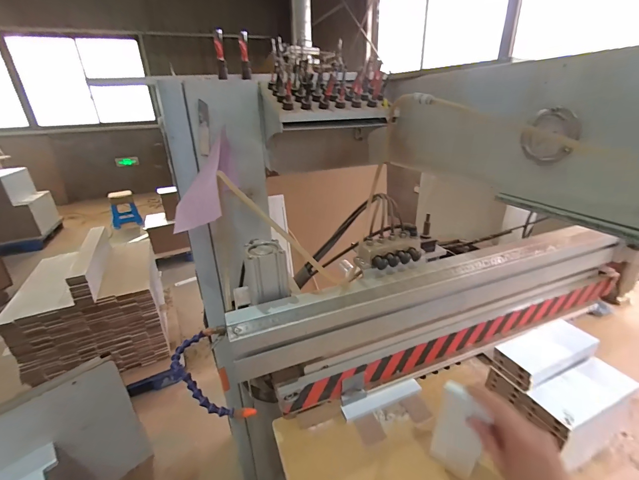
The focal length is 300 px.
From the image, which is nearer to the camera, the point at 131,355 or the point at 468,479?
the point at 468,479

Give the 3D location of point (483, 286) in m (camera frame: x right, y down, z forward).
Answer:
(0.335, 0.095, 0.615)

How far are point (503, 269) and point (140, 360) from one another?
1.925 m

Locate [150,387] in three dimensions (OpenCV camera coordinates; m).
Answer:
(-0.984, 0.854, 1.753)

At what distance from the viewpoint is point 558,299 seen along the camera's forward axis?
0.746 metres

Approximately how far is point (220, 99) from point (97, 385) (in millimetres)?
718

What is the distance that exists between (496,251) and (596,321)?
15.67 inches

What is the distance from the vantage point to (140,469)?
0.843 meters

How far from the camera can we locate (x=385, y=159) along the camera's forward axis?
785 mm

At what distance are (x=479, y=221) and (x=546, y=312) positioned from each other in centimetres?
37.4

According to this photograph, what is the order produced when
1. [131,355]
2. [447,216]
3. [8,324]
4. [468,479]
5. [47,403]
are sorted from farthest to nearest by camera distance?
[131,355] → [8,324] → [447,216] → [47,403] → [468,479]

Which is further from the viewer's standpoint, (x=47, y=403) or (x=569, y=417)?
(x=47, y=403)

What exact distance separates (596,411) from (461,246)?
59.1 centimetres

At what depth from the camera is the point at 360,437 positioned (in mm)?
532

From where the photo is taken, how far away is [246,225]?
71.3cm

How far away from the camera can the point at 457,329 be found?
63.9 centimetres

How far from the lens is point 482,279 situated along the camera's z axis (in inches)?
23.65

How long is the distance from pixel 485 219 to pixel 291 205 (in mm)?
1054

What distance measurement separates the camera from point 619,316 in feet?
2.590

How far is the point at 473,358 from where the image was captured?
67.2cm

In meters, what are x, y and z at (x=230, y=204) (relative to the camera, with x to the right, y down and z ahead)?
(-0.201, -0.080, 0.679)

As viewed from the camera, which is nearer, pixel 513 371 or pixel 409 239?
pixel 513 371

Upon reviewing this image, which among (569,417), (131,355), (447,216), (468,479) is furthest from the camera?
(131,355)
